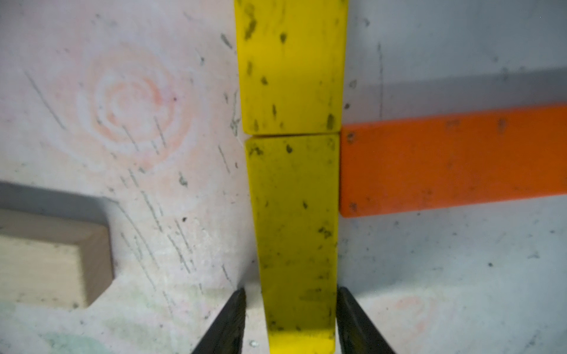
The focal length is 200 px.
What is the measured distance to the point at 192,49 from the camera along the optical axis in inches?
2.58

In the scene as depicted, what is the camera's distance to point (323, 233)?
6.9 centimetres

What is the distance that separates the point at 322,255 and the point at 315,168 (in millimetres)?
31

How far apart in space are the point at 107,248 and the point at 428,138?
4.96 inches

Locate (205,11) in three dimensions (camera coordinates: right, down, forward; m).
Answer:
(-0.025, -0.050, 0.063)

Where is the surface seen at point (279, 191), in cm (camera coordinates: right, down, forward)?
(-0.2, 0.3, 6.5)

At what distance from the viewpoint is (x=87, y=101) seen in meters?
0.07

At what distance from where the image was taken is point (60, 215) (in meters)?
0.08

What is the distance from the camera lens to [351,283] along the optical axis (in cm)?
9.3

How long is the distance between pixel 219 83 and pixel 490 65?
9.2 centimetres

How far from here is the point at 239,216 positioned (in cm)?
8.3

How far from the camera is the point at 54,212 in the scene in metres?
0.08

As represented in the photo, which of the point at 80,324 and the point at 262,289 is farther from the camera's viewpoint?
the point at 80,324

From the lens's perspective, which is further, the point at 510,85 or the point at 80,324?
the point at 80,324

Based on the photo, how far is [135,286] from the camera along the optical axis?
93mm

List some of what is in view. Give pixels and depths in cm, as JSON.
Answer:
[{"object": "flat orange wooden plank", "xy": [445, 162], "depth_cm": 6.3}, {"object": "flat yellow wooden plank", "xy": [294, 215], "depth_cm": 6.8}]

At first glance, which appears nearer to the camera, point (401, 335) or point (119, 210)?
point (119, 210)

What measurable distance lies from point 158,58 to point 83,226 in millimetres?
67
